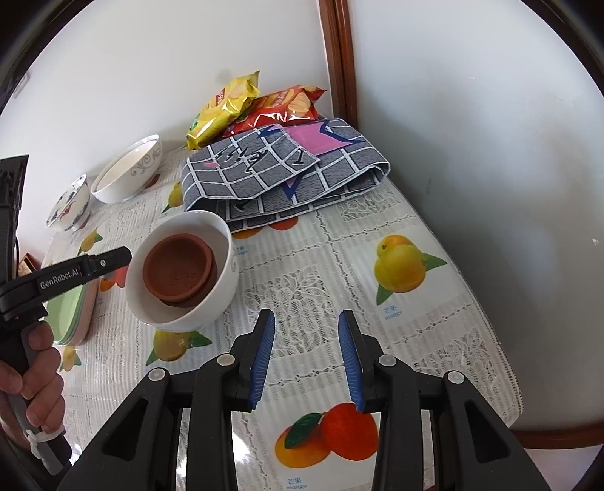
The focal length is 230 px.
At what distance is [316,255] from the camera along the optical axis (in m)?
0.235

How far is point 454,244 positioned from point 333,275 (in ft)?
0.916

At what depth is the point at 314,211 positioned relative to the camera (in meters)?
0.268

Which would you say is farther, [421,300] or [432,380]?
[421,300]

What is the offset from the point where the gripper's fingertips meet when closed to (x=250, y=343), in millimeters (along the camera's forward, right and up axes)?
(-42, -24, 2)

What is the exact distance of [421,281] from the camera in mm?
202

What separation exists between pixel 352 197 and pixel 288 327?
0.166 m

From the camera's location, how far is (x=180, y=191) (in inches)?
13.18

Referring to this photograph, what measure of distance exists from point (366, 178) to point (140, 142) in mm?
530

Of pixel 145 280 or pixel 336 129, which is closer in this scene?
pixel 145 280

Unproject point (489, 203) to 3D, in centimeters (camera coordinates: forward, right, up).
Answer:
(24.7, 25.8, 7.7)

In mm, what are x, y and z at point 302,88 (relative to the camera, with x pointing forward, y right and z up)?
(334, -7, 300)

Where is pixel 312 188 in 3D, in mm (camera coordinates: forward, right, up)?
(260, 7, 80)

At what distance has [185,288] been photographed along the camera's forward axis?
191 millimetres

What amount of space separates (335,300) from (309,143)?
8.47 inches

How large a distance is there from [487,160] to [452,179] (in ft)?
0.288

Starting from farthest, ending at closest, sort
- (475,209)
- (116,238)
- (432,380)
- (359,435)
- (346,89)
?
(346,89), (116,238), (475,209), (359,435), (432,380)

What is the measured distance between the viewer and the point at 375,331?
7.25 inches

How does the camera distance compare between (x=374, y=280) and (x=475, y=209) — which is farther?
(x=475, y=209)

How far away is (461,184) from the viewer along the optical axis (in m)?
0.292

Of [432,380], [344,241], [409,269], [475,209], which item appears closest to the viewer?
[432,380]

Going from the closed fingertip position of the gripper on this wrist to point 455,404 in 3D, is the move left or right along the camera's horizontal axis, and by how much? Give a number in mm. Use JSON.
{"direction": "right", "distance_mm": 46}

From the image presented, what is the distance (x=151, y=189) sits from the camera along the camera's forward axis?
1.211ft

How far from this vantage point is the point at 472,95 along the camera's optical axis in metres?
0.188

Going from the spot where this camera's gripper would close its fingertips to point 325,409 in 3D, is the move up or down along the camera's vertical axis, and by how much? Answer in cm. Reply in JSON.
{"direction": "down", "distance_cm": 8.3}

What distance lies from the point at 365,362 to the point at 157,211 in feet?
1.262

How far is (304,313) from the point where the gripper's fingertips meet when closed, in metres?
0.075
